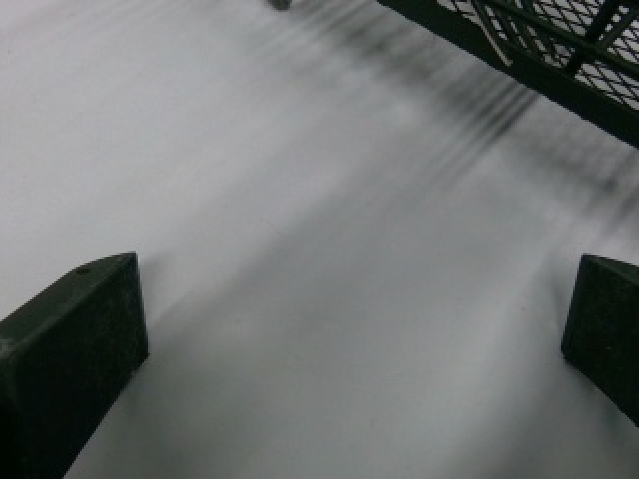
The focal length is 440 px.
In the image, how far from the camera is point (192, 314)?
11.3cm

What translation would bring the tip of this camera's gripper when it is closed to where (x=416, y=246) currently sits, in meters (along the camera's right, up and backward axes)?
(0.019, 0.006, -0.011)

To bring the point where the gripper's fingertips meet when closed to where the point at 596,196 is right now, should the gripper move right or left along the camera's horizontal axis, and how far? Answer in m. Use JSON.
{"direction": "right", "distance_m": 0.077}

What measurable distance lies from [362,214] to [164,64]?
89mm

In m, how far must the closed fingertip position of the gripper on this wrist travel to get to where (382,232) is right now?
0.018

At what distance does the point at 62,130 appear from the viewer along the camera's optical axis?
0.137 meters

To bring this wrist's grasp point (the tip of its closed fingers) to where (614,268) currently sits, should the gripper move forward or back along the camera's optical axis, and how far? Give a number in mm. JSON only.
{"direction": "back", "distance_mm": 27}

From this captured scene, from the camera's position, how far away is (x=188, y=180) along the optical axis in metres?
0.131

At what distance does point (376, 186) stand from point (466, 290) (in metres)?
0.040

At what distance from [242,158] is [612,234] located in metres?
0.114

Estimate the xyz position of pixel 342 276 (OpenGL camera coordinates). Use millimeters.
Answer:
(6, -10, -120)

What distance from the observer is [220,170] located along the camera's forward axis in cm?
13.3

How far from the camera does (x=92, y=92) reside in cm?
14.5

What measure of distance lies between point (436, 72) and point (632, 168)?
0.234ft

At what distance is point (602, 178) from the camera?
0.138m

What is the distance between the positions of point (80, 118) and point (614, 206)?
17.1 centimetres

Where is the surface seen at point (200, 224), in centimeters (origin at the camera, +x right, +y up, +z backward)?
(-3.4, 0.4, -12.5)

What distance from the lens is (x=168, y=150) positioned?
0.444 ft

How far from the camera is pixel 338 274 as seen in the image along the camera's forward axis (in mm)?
120

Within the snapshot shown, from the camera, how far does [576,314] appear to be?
0.096m

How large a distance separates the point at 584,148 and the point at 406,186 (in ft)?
0.206

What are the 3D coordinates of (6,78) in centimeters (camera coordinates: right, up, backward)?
(-10.7, 5.5, -14.6)
